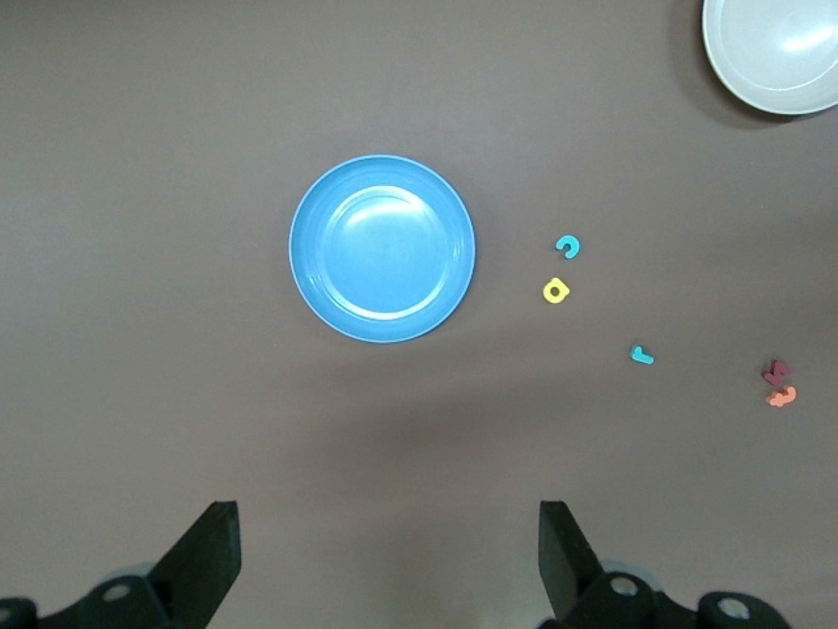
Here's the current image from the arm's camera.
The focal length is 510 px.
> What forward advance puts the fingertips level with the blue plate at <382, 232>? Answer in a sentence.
To be level with the blue plate at <382, 232>, the gripper must still advance 402 mm.
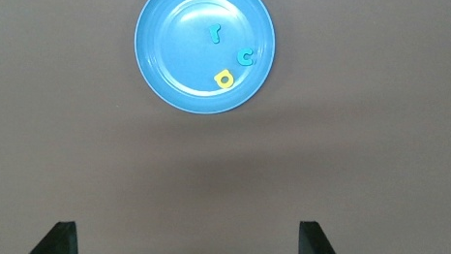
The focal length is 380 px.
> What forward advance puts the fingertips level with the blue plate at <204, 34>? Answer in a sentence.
To be level with the blue plate at <204, 34>, the gripper must still advance 389 mm.
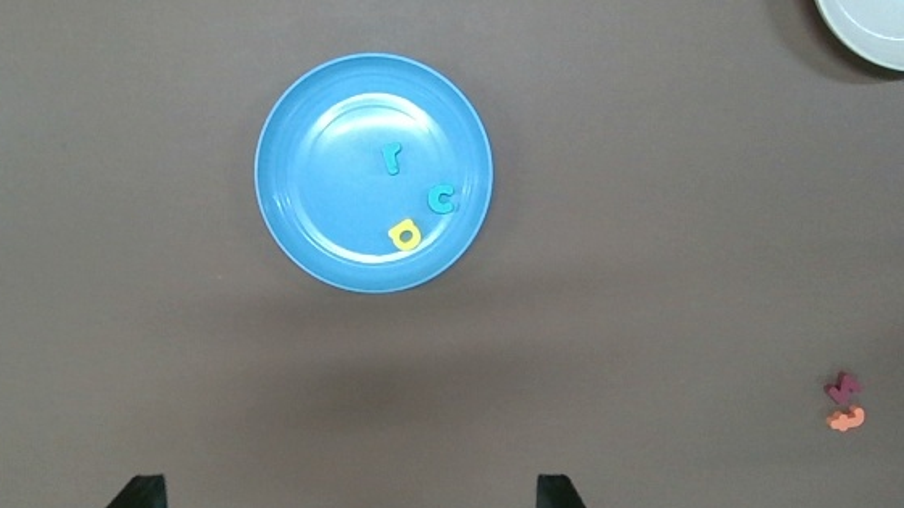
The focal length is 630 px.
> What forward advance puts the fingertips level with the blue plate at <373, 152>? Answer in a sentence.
To be level with the blue plate at <373, 152>, the gripper must still advance 382 mm.
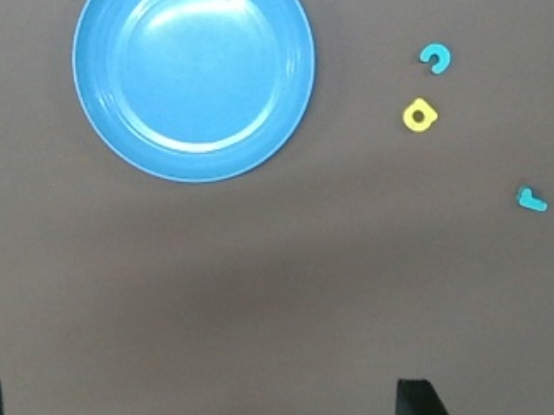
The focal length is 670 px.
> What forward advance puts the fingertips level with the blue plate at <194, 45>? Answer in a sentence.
To be level with the blue plate at <194, 45>, the gripper must still advance 405 mm.
